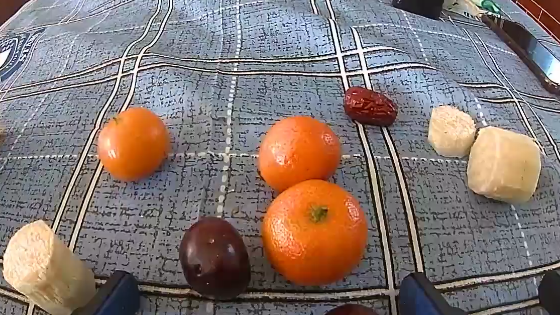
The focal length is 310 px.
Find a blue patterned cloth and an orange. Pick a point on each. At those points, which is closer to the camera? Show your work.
Blue patterned cloth: at (264, 41), depth: about 20.9 cm
Orange: at (314, 227), depth: about 9.6 cm
Depths: 9.6 < 20.9
Closer: orange
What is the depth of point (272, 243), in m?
0.10
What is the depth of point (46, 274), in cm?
8.2
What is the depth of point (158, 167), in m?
0.14
